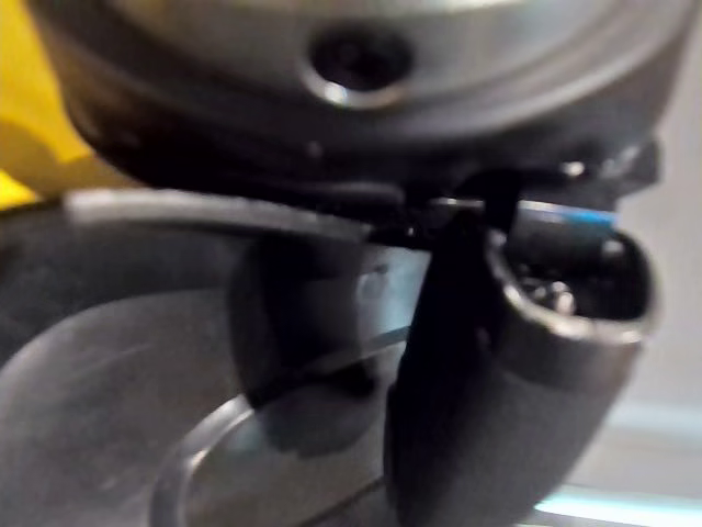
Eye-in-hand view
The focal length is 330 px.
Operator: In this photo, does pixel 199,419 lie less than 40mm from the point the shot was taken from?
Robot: no
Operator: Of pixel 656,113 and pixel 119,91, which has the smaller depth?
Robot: pixel 119,91
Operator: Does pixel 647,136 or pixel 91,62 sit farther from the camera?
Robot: pixel 647,136
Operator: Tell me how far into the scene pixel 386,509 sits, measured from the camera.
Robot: about 78mm
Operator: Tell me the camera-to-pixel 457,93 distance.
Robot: about 46mm
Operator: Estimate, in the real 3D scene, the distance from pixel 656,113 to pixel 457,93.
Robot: about 55mm
